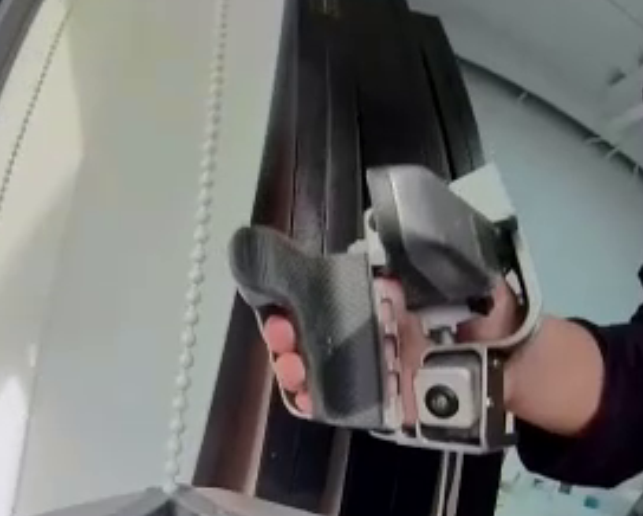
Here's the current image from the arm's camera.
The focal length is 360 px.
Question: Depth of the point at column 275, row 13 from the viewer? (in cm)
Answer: The point at column 275, row 13 sits about 32.4 centimeters away.

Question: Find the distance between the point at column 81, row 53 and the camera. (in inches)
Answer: 10.2 inches or so.

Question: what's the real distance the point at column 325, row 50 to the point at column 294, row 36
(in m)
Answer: Just about 0.037 meters.

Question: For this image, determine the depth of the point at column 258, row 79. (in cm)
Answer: 29.9 centimeters, roughly.

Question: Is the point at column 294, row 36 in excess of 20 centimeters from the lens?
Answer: yes

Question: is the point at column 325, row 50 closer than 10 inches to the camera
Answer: no

